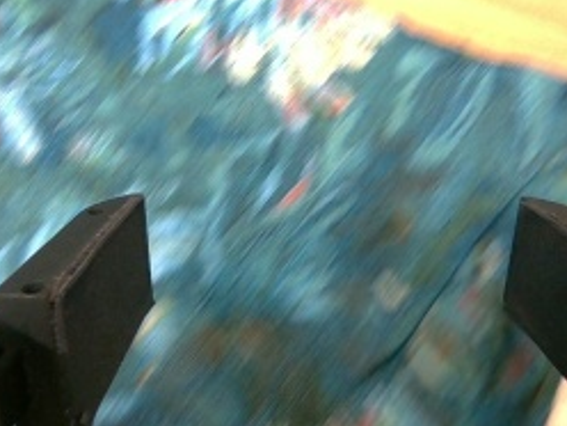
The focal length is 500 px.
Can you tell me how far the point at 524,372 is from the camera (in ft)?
0.342

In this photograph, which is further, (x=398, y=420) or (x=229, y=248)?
(x=229, y=248)

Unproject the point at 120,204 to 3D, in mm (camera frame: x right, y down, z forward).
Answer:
(-30, -2, 91)

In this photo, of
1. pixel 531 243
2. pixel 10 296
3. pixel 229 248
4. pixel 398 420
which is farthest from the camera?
pixel 229 248

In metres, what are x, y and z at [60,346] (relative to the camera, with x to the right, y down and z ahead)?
(-0.029, 0.018, 0.066)

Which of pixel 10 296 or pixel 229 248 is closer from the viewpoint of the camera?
pixel 10 296

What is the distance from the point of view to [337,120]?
144mm

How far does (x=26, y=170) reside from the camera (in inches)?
5.86

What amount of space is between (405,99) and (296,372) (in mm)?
78

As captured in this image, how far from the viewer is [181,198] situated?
14.2cm

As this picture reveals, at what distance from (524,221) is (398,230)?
41mm

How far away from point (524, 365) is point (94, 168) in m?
0.124

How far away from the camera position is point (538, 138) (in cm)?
12.1

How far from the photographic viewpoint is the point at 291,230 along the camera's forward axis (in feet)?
0.435

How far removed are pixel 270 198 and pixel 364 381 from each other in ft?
0.176

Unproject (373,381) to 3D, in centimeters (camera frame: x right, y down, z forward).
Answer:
(2.0, 3.7, 11.0)

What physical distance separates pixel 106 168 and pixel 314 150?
6.2 cm

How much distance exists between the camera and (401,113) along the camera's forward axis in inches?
5.40

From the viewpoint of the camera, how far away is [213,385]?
0.379ft

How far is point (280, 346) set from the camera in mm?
118

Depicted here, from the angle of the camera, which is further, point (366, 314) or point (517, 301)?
point (366, 314)

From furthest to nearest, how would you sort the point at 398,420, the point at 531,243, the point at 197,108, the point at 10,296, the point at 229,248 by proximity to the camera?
the point at 197,108, the point at 229,248, the point at 398,420, the point at 531,243, the point at 10,296

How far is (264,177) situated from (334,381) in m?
0.058
